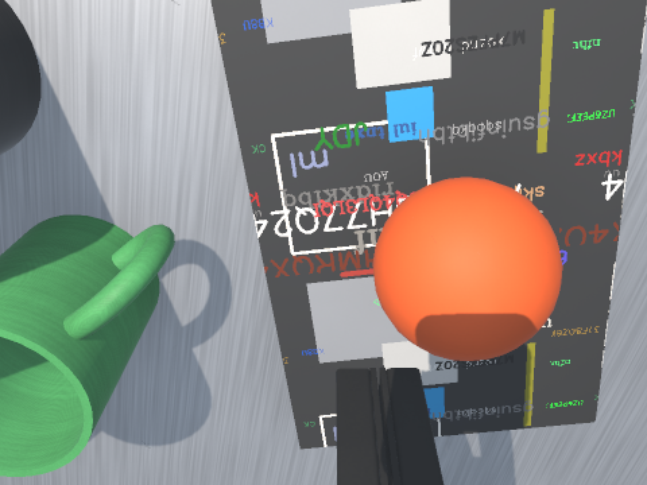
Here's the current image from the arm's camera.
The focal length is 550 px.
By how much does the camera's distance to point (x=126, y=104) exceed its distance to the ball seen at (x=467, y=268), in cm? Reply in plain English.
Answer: Seen from the camera, point (x=126, y=104) lies further off than the ball seen at (x=467, y=268) by about 5.8 cm.
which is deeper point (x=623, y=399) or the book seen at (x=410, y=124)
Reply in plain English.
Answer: Checking point (x=623, y=399) against the book seen at (x=410, y=124), the farther from the camera turns out to be point (x=623, y=399).
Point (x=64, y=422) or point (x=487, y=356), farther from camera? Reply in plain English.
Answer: Between point (x=487, y=356) and point (x=64, y=422), the one that lies farther from the camera is point (x=64, y=422).
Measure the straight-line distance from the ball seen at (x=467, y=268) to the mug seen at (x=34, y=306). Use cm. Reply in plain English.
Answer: Straight-line distance, the ball seen at (x=467, y=268) to the mug seen at (x=34, y=306): 14.4 cm.
